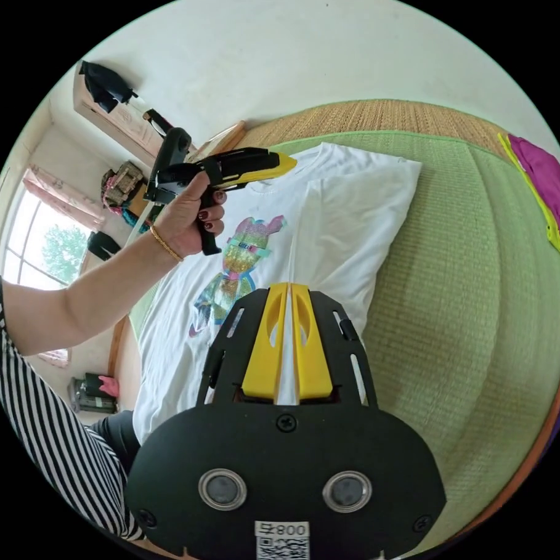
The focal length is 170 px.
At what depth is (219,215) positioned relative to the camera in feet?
0.67

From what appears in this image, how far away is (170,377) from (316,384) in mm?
346

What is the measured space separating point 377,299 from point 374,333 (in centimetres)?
3.7

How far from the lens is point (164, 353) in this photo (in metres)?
0.32

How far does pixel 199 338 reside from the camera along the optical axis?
0.27 m

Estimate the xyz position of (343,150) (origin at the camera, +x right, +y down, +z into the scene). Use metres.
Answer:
(0.124, -0.263, 0.282)

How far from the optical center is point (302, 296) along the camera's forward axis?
10.5cm

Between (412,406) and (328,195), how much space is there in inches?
11.97

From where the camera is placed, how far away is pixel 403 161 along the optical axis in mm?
203

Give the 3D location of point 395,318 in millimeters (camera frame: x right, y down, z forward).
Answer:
(118, 38, 150)

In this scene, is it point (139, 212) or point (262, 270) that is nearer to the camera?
point (262, 270)

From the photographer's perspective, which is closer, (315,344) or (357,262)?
(315,344)

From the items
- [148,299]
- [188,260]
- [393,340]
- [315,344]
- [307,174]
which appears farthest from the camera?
[148,299]

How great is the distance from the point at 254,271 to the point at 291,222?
0.10 meters

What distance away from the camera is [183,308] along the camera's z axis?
1.097 feet

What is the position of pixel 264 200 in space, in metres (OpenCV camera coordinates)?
(-0.032, -0.163, 0.338)

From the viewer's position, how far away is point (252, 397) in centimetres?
5.6

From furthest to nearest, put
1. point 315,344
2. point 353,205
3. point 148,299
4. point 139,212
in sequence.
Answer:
point 139,212
point 148,299
point 353,205
point 315,344

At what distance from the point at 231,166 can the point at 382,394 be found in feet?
0.92

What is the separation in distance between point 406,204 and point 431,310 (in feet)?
0.47

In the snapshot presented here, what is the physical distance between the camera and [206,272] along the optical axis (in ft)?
1.12

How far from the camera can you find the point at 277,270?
0.25m

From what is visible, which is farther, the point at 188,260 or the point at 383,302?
the point at 188,260
